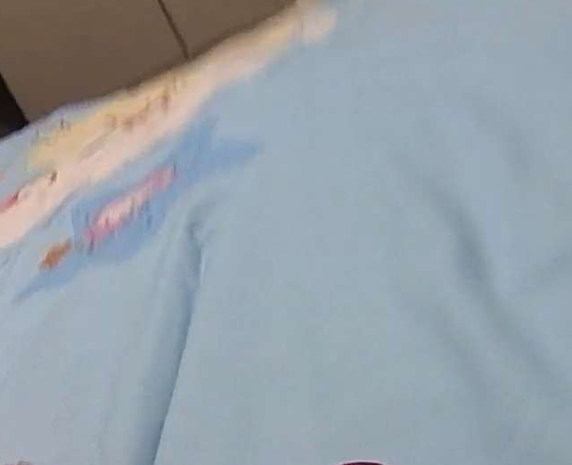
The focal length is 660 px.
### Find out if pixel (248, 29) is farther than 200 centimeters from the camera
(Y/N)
Y

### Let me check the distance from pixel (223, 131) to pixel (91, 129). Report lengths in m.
~0.79 meters

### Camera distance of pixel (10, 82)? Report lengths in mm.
About 2809 millimeters from the camera.

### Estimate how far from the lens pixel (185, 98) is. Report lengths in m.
1.08 meters, roughly.

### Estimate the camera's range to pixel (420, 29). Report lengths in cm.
I'd say 61 centimeters.

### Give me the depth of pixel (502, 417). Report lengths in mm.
I'd say 204 millimeters.

